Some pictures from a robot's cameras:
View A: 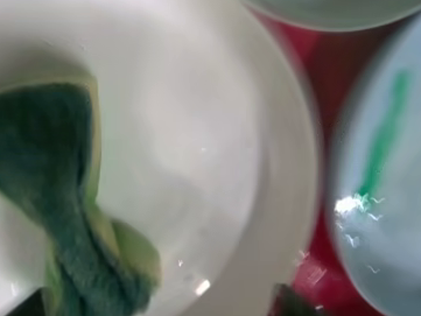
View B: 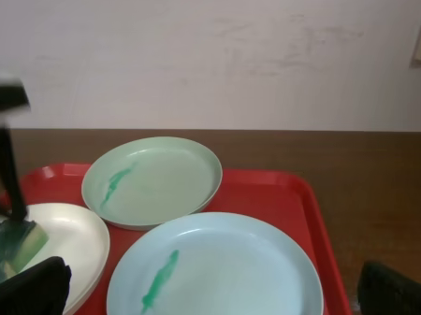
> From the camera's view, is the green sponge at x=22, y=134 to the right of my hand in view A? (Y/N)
N
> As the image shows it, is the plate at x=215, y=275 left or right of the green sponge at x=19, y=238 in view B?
right
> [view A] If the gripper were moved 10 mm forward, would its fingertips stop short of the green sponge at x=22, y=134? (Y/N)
Y
